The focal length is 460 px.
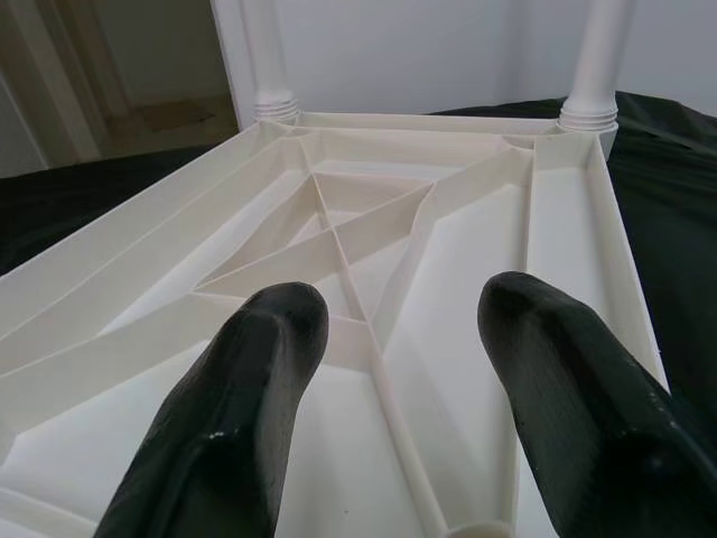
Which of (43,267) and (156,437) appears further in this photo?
(43,267)

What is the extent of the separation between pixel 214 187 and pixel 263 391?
29.8cm

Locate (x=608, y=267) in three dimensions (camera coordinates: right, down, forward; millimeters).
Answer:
(122, -1, 226)

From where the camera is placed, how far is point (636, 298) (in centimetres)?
18.4

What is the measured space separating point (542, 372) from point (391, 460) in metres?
0.09

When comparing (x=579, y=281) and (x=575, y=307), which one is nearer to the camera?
(x=575, y=307)

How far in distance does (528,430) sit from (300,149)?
0.38m

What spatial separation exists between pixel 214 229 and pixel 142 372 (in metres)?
0.14

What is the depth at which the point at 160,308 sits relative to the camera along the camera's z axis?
208mm

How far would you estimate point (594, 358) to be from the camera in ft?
0.21

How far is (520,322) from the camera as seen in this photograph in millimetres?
84

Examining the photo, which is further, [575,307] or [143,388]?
[143,388]

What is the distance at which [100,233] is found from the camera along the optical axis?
0.26 m

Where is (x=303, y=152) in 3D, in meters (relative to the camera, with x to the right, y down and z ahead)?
(-0.054, -0.106, 0.420)

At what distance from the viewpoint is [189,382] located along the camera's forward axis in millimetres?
66

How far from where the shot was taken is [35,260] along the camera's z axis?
23.7 centimetres

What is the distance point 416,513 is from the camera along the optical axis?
0.442 ft

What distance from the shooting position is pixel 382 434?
0.527 feet

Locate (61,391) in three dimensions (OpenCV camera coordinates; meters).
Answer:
(-0.126, 0.051, 0.191)

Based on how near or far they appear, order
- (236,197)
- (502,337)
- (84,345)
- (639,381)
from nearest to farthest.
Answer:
(639,381)
(502,337)
(84,345)
(236,197)

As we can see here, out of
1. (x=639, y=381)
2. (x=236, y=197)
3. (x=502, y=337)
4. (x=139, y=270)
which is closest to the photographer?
(x=639, y=381)

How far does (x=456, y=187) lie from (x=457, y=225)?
0.03m

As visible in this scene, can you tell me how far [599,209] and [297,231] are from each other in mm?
190
